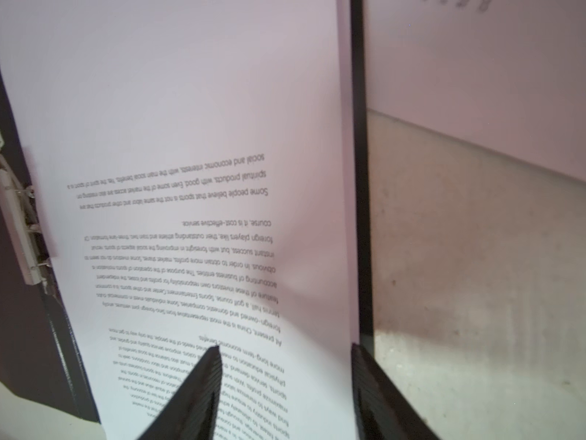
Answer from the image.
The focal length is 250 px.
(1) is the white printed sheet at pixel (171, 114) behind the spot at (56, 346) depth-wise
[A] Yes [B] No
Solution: [B]
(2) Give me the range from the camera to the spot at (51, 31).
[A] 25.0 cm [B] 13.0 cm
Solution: [B]
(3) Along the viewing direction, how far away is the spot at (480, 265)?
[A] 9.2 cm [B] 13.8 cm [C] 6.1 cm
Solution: [A]
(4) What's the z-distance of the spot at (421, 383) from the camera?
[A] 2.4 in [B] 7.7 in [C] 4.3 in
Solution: [C]
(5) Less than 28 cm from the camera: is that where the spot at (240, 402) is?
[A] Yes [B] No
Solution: [A]
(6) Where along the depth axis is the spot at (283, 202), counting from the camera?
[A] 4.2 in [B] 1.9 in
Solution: [A]
